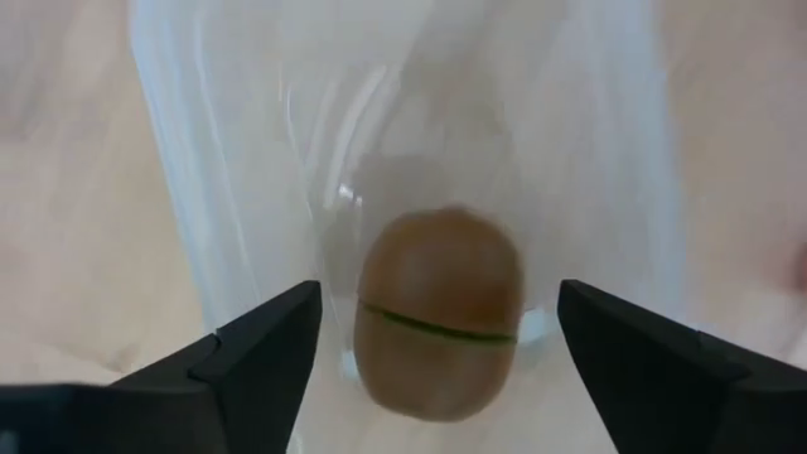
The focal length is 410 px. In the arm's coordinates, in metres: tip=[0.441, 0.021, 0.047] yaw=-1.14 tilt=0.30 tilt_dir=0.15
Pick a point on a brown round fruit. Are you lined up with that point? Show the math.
Brown round fruit: at (434, 314)
Spot straight below the gripper: (444, 301)
Error right in the image ≈ -0.003 m
Error up in the image ≈ -0.003 m
Image right, in the arm's axes = (cos(yaw), sin(yaw)) = (cos(-1.14), sin(-1.14)) = (0.418, -0.909)
Image up, in the arm's axes = (-sin(yaw), cos(yaw)) = (0.909, 0.418)
Move = error right · image right + error up · image up = -0.003 · (0.418, -0.909) + (-0.003) · (0.909, 0.418) = (-0.004, 0.001) m
Target = tip + move = (0.441, 0.021) + (-0.004, 0.001) = (0.437, 0.022) m
Distance to move = √((-0.004)² + 0.001²) = 0.004 m
Lined up (within 0.02 m)? 0.004 < 0.02, so yes
